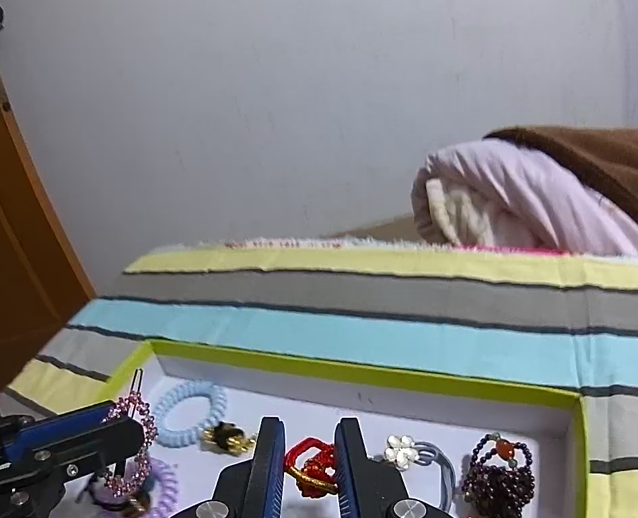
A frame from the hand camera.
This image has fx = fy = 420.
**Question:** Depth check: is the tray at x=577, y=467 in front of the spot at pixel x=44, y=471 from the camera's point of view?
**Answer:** no

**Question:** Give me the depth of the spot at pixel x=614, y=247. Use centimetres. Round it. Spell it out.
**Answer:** thirty-six centimetres

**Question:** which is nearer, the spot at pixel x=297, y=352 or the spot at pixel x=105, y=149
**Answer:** the spot at pixel x=297, y=352

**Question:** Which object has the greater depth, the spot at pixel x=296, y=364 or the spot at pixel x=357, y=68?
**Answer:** the spot at pixel x=357, y=68

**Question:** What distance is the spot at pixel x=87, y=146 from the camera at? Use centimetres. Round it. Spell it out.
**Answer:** one hundred fourteen centimetres

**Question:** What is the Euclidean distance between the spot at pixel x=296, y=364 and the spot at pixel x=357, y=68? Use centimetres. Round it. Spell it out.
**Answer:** one hundred twelve centimetres

